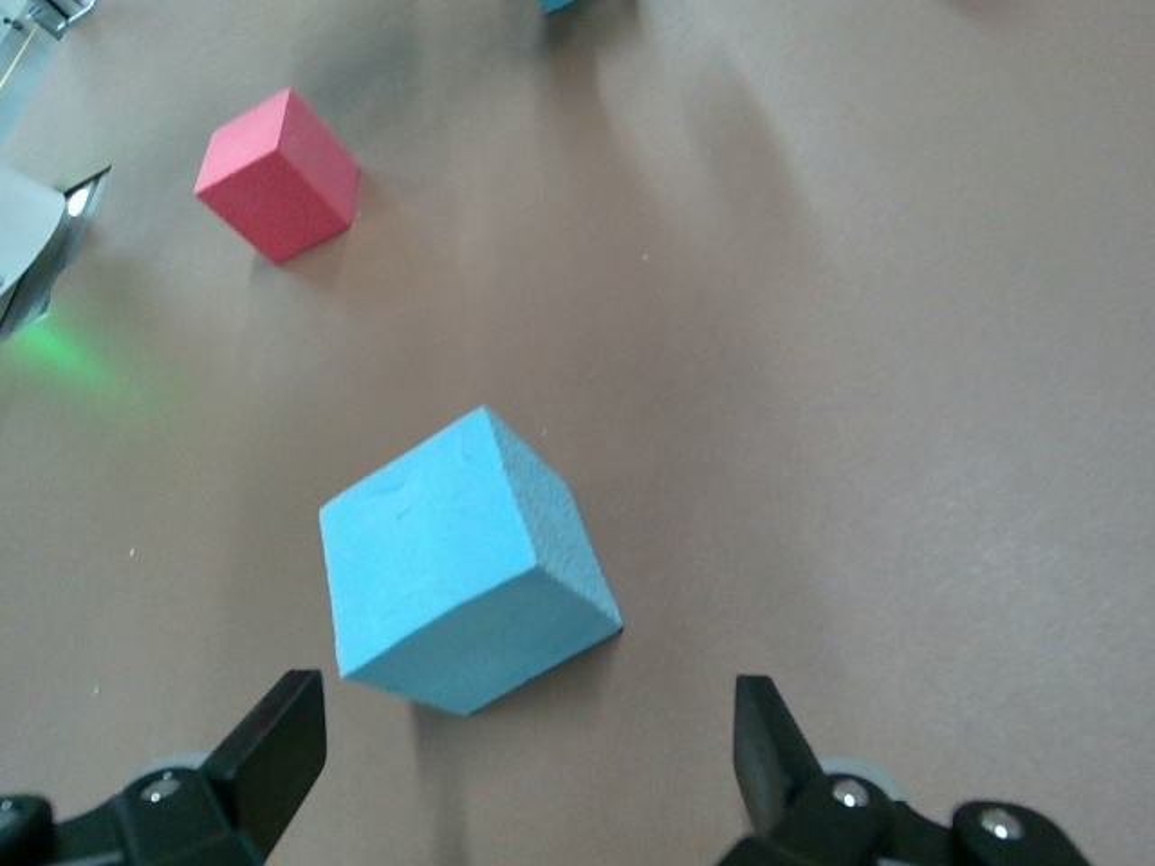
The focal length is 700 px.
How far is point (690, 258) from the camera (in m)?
0.29
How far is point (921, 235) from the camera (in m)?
0.25
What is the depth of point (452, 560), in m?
0.19
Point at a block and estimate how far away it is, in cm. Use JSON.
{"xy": [466, 585], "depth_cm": 18.0}
